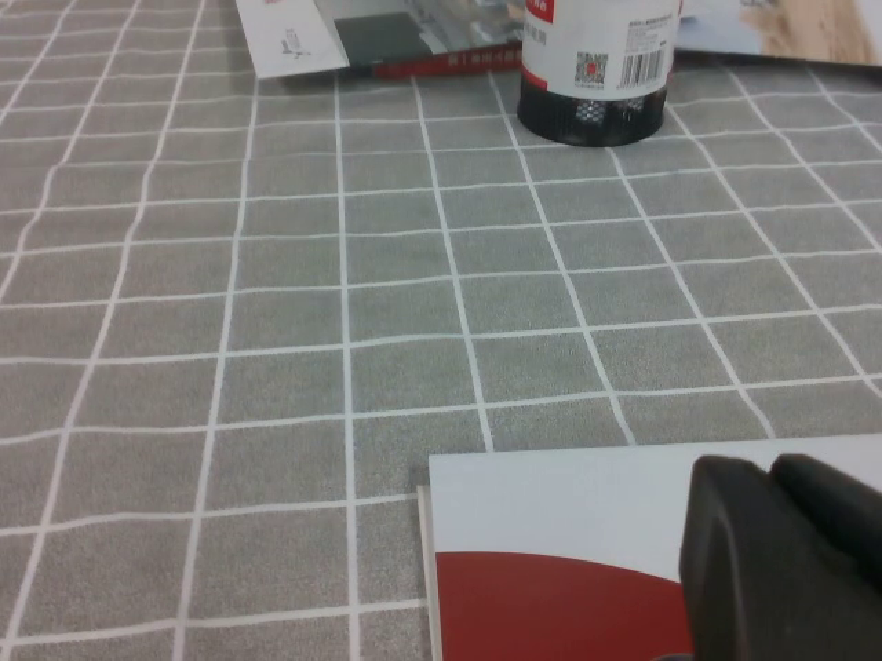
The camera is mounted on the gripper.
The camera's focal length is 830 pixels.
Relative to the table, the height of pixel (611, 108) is 2.2 cm.
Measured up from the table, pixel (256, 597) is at 0.0 cm.
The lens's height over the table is 21.8 cm.
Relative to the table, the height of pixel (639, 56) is 4.8 cm.
